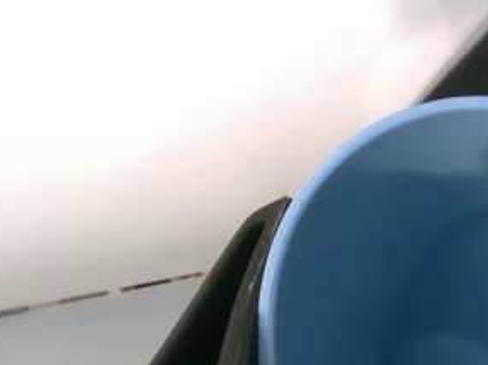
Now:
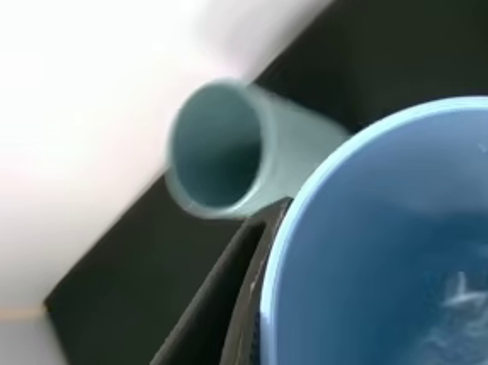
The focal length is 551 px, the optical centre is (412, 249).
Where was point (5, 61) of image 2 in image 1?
out of view
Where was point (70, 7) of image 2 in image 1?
out of view
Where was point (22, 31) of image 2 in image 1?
out of view
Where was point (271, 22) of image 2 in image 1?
out of view
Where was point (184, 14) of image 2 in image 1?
out of view
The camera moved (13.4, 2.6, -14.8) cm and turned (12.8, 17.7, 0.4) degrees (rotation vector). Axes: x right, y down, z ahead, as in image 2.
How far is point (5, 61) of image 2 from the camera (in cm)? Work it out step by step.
In image 1: out of view, so can't triangulate
Depth ≈ 31.1 cm
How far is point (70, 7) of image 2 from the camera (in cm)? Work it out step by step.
In image 1: out of view, so can't triangulate
Depth ≈ 30.9 cm
